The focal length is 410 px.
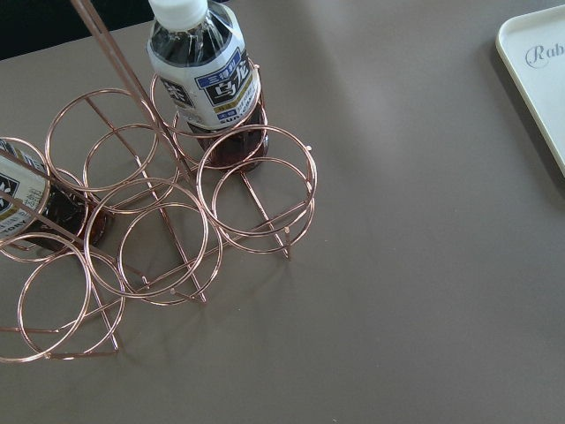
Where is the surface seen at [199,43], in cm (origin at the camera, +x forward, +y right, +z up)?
(24.5, -5.0, 10.2)

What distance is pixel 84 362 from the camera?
372 millimetres

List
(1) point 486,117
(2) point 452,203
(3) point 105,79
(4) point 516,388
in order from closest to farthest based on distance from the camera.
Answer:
(4) point 516,388, (2) point 452,203, (1) point 486,117, (3) point 105,79

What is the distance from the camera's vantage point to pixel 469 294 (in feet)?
1.24

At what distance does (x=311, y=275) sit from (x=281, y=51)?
25.5cm

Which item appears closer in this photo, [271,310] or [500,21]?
[271,310]

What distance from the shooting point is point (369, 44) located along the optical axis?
1.521 ft

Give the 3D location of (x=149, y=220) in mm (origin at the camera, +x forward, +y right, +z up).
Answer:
(412, -134, -6)

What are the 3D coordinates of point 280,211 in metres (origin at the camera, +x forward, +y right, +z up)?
(0.408, -0.003, 0.003)

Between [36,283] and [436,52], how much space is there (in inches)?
18.97

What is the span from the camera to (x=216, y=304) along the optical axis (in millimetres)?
384

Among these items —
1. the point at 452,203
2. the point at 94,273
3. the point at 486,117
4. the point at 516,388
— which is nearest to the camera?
the point at 94,273

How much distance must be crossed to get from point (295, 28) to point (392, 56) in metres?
0.12

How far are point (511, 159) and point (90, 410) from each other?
0.46 metres

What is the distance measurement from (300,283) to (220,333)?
87mm

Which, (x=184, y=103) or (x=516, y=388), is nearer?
(x=184, y=103)

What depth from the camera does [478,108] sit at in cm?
43.4

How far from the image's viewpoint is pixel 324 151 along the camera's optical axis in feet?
1.40

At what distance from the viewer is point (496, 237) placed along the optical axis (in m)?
0.39

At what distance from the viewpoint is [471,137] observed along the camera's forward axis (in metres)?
0.42

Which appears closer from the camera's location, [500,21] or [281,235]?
[281,235]

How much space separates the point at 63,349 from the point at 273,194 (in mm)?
243

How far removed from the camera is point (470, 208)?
40.2cm
